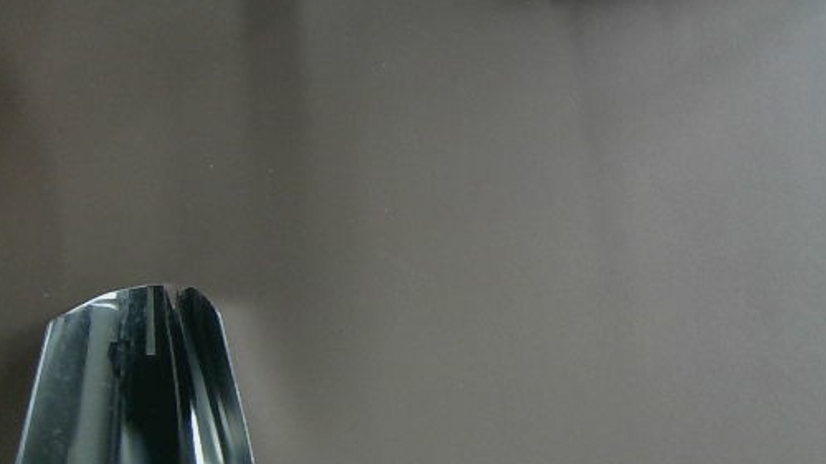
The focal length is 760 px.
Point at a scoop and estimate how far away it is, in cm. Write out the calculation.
Pixel: (128, 454)
Edge pixels: (18, 444), (250, 444)
Size in the image = 250 − 18 = 232 px
True size ≈ 8.8 cm
Depth = focal length × true size / size in the image = 760 × 8.8 / 232 = 28.8 cm
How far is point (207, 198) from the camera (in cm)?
33.6
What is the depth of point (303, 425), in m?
0.333
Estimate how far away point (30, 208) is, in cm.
33.1
